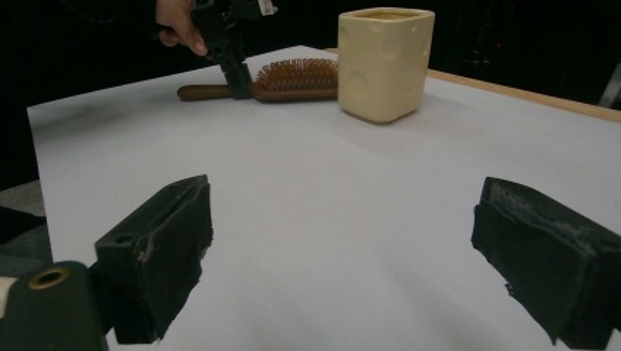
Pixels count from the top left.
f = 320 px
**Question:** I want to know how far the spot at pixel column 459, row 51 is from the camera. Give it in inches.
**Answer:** 64.6

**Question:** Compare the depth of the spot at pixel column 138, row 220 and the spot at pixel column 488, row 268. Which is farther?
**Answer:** spot at pixel column 488, row 268

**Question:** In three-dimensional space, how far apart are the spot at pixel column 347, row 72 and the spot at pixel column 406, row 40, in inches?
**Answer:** 2.8

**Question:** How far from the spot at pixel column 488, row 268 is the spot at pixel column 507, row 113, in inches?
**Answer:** 9.9

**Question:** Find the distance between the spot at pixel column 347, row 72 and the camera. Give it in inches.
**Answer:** 13.9

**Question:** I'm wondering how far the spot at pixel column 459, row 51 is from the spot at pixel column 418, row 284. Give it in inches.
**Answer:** 69.6

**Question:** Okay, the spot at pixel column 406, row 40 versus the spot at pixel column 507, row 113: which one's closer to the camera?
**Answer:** spot at pixel column 406, row 40

